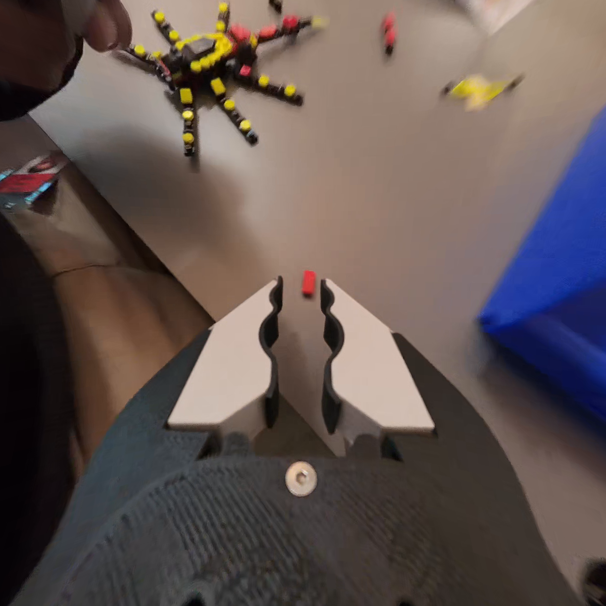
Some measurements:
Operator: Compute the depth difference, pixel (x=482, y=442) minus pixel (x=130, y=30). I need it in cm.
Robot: -6.9 cm.
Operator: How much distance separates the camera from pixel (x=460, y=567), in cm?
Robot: 4.0 cm.
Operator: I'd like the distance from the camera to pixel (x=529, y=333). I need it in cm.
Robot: 13.6 cm.
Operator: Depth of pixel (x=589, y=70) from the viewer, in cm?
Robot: 25.3 cm.
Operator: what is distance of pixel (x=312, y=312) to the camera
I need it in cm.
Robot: 18.0 cm.
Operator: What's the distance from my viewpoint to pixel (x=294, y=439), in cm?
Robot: 16.2 cm.
